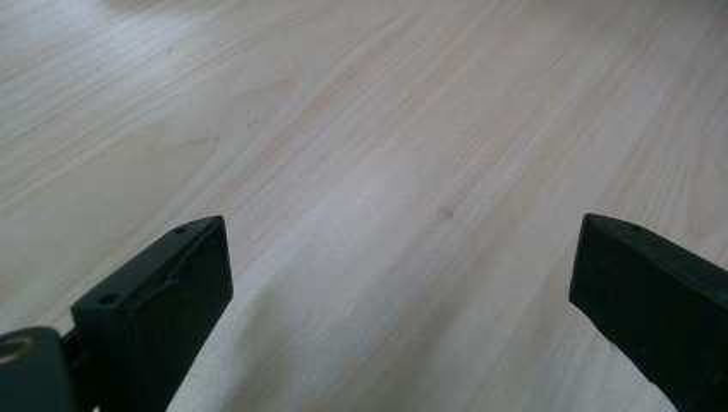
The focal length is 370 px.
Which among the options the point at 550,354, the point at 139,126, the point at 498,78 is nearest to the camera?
the point at 550,354

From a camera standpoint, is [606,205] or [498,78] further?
[498,78]

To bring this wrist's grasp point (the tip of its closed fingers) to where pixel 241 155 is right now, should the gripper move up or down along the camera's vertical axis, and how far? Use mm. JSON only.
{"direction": "up", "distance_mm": 26}

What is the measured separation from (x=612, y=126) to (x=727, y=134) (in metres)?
0.054

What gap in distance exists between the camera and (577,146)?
0.517 ft

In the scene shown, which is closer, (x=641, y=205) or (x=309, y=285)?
(x=309, y=285)

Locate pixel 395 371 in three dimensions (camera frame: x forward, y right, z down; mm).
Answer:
(116, 11, 52)

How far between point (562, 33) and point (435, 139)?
0.323ft

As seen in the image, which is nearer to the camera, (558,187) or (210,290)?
(210,290)

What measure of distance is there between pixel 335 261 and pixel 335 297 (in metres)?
0.012

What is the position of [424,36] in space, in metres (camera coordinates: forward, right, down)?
(0.177, 0.030, -0.080)

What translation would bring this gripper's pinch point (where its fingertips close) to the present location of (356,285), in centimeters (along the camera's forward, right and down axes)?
(1.4, -1.3, 2.1)

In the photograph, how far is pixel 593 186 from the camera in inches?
5.91

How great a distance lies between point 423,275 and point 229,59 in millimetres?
123

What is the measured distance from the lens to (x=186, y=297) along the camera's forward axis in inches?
2.85

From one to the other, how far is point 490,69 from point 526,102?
0.075 feet

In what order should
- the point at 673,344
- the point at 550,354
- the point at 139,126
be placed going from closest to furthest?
the point at 673,344 < the point at 550,354 < the point at 139,126

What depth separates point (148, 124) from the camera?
14.6 centimetres

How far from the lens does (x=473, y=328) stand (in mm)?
123

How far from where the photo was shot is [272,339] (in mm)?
117

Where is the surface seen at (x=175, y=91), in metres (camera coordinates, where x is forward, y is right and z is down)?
(0.153, -0.077, -0.047)

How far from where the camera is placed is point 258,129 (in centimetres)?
14.8

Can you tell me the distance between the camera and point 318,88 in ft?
0.523

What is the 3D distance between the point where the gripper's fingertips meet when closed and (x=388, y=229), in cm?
2.3

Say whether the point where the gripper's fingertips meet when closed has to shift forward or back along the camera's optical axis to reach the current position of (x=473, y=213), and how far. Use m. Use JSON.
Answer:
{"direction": "forward", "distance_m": 0.028}

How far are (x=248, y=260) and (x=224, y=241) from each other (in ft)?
0.135

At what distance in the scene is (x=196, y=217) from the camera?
0.432 feet
